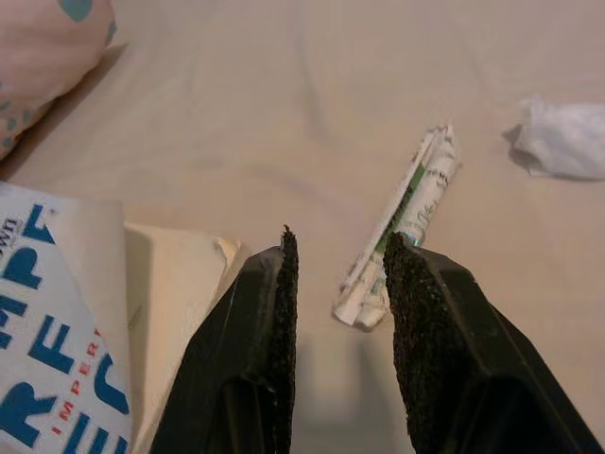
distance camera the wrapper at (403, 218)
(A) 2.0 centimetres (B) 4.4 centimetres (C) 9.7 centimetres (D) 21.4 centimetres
D
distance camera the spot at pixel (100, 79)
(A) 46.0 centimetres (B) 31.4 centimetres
A
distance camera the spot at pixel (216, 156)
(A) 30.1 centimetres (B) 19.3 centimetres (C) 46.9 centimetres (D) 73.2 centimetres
A
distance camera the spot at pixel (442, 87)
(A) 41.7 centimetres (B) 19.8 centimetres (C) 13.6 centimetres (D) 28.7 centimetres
D
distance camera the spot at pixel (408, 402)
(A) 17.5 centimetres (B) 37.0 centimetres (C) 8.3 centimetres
C
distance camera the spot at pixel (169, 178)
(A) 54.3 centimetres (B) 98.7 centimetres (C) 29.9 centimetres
C
